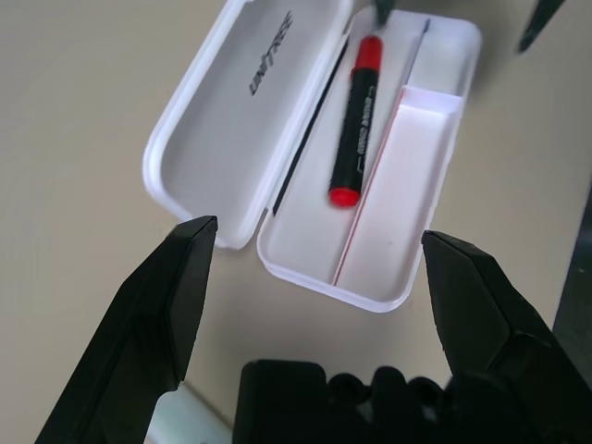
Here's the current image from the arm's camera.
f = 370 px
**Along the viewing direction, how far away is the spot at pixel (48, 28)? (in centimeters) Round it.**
31 centimeters.

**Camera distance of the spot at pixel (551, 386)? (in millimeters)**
67 millimeters.

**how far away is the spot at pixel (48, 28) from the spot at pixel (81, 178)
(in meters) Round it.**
0.17 meters.

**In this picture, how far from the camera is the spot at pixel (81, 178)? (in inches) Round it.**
10 inches.

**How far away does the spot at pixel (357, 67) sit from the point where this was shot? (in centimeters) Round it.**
23 centimeters.

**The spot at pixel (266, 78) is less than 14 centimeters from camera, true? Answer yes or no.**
No.

